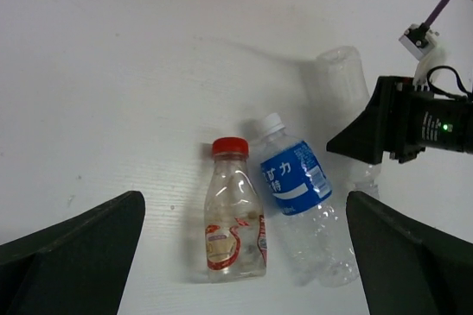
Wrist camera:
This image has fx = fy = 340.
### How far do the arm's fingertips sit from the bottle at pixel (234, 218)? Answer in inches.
7.3

